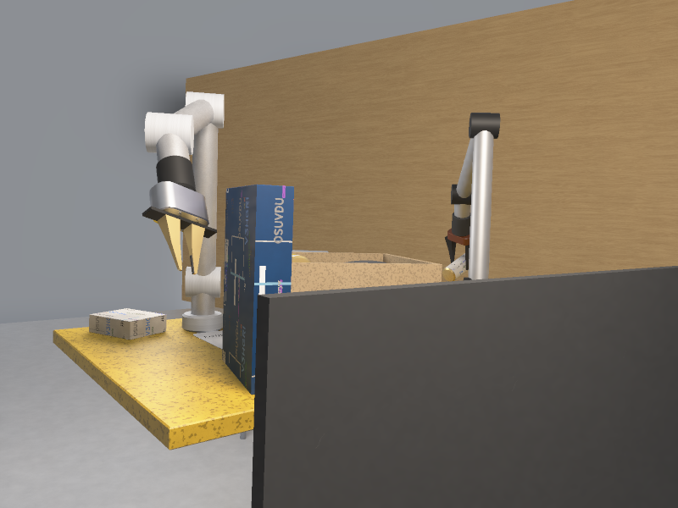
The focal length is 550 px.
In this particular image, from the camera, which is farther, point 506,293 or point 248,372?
point 248,372

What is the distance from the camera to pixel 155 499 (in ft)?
6.423

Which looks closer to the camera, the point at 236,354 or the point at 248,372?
the point at 248,372

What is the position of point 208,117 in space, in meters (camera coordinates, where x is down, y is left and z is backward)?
(-0.267, 0.255, -1.069)

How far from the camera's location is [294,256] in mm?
1201

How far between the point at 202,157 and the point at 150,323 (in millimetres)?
361

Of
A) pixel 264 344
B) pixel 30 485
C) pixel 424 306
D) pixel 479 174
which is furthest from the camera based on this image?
pixel 30 485

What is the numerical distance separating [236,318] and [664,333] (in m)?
0.773

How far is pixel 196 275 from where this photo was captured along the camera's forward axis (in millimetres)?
1189

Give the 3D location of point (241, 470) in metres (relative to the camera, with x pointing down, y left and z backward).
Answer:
(0.873, 0.391, -2.208)

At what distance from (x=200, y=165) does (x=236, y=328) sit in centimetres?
41.6

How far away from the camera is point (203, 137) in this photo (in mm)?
1120

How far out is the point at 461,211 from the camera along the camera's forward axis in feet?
5.666

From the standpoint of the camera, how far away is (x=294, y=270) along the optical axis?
106.2 cm

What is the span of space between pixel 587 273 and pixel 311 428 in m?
0.516

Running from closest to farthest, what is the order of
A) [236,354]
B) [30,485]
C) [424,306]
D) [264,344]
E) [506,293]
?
[264,344]
[424,306]
[506,293]
[236,354]
[30,485]

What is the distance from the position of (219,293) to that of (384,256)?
1.464 ft

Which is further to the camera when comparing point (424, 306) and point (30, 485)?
point (30, 485)

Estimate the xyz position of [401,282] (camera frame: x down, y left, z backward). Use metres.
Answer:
(0.059, -0.129, -1.136)

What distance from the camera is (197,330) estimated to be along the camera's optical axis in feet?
3.883

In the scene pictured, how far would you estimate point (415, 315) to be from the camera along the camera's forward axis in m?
0.579

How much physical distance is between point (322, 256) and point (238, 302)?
1.733 feet

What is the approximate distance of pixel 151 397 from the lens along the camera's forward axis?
2.530 feet
